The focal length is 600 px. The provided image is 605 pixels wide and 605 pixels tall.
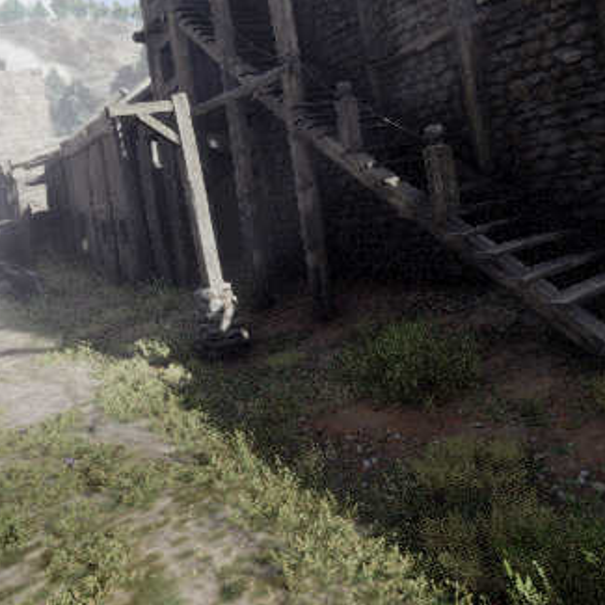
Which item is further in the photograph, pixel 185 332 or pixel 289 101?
pixel 185 332

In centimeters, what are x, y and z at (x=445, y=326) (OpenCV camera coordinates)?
(229, 33, 1014)

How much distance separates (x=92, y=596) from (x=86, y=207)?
70.9ft

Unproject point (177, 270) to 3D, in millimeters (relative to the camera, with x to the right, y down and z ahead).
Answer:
(-3851, -1020, 17817)

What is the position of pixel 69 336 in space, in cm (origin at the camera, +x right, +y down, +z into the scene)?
(-569, 76, 1424)

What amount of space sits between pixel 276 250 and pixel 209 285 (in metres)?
6.34

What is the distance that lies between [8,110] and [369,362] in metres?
35.9

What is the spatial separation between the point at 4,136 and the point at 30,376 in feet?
100

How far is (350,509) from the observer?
5.40m

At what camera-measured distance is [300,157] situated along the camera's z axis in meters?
11.5

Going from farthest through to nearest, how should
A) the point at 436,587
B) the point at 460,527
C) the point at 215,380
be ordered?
the point at 215,380 → the point at 460,527 → the point at 436,587

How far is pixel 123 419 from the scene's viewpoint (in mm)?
8270

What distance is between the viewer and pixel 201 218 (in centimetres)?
1065

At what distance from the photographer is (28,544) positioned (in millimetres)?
5694

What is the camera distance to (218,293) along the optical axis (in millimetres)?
10852

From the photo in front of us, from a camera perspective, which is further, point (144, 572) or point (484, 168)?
point (484, 168)

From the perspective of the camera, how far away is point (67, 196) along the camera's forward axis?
26950mm

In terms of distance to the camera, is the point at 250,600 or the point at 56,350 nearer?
the point at 250,600

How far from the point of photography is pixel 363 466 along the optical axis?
6354 mm

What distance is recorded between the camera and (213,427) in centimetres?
757

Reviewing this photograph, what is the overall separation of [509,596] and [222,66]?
11786mm

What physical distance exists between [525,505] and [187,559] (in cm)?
267

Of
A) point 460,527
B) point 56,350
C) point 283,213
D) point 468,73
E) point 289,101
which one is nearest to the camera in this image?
point 460,527
